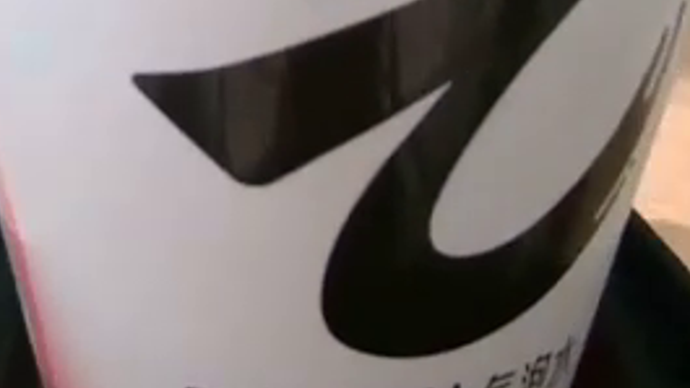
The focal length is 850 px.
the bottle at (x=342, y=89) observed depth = 5.7 centimeters
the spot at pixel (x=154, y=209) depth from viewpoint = 6.1 centimeters
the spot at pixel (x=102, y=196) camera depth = 6.2 centimeters
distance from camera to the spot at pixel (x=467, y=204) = 6.4 centimeters
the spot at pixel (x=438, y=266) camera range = 6.6 centimeters
